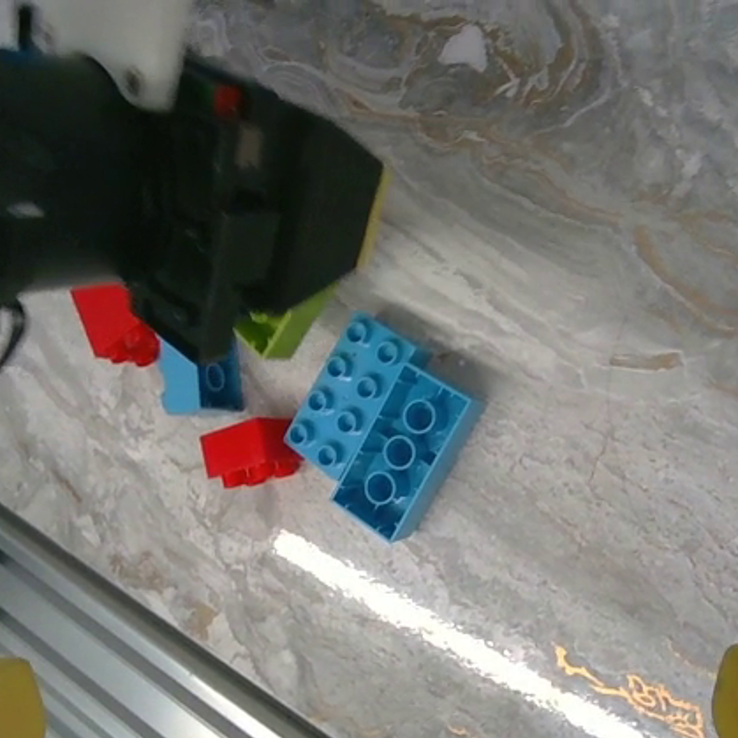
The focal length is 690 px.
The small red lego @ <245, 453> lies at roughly twenty-nine centimetres from the camera.
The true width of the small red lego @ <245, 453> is three centimetres.
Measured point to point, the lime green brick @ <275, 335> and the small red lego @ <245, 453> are five centimetres apart.
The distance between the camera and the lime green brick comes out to twenty-six centimetres.
